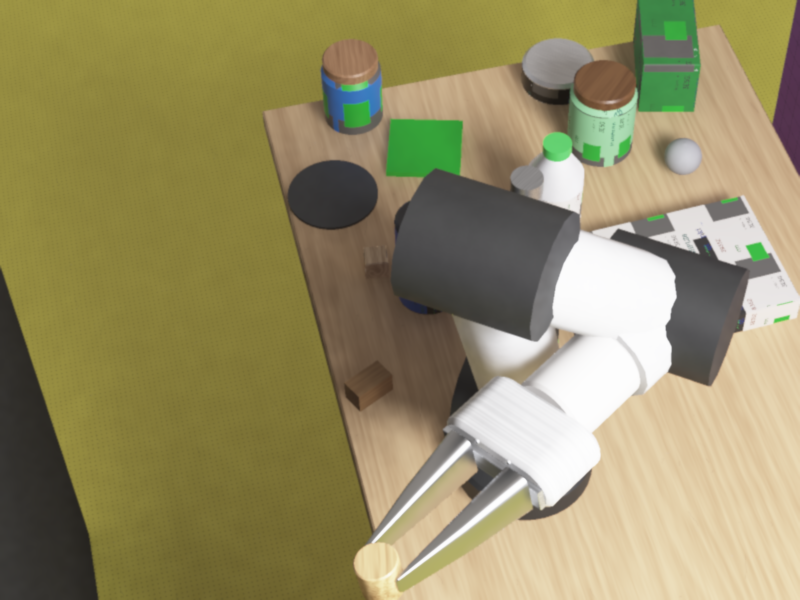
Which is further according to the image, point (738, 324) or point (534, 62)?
point (534, 62)

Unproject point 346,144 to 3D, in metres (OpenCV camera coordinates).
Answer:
(-0.062, -0.180, 1.998)

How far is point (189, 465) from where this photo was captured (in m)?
2.731

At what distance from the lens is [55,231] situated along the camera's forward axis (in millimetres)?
3046

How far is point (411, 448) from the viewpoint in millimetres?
1733

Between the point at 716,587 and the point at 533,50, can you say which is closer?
the point at 716,587

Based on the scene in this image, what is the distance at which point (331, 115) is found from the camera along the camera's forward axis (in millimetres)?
1988

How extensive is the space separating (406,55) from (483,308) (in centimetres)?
207.5

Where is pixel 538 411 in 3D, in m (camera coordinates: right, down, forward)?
(0.110, 0.088, 1.369)

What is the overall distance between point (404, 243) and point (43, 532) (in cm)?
90.1

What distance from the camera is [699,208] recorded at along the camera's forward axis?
74.00 inches

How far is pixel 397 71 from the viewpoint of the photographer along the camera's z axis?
327.1 cm

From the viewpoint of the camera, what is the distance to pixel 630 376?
1394 millimetres

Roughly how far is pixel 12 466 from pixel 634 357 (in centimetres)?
76.4

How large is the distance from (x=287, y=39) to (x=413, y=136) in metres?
1.399

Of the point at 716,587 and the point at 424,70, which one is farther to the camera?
the point at 424,70

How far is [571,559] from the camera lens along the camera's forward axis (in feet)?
5.410
